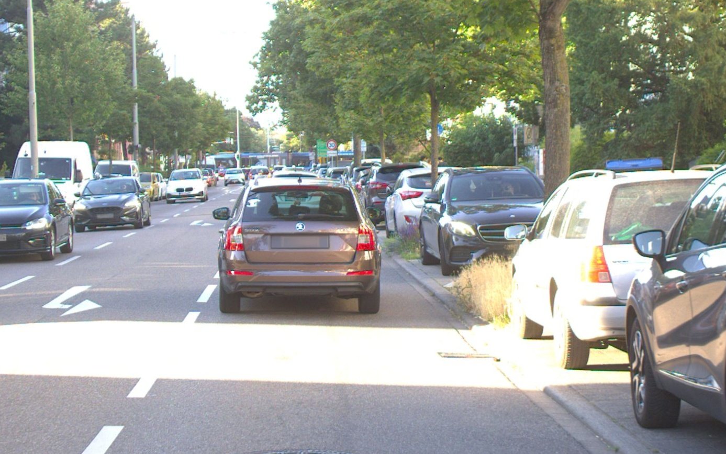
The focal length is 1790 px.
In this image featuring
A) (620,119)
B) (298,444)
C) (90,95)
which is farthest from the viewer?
(90,95)

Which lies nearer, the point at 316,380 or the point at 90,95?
the point at 316,380

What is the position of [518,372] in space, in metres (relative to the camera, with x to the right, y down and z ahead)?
(1.21, 1.12, 14.07)

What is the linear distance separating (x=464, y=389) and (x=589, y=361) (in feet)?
3.55

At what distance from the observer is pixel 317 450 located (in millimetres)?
9816

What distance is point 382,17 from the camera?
31.9m

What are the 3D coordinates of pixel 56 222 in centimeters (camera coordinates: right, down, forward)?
(-538, -8, 3137)

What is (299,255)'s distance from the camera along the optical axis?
18.0 m

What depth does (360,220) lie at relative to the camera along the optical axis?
18.1 meters

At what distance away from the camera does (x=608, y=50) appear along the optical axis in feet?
137

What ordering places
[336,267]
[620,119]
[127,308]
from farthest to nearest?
1. [620,119]
2. [127,308]
3. [336,267]

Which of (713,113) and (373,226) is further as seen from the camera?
(713,113)

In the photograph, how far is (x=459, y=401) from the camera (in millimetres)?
12291

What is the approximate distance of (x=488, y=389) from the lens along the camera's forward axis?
504 inches

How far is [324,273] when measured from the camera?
58.9ft

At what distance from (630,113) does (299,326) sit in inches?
970

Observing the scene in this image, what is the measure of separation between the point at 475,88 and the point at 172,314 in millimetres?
14834

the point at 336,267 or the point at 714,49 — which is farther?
the point at 714,49

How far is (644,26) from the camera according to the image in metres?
42.3

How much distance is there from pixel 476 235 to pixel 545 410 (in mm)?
12749

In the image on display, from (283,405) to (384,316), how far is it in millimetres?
6944

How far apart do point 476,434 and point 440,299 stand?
11.4m

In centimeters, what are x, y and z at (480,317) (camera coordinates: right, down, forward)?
(123, 94, 1884)
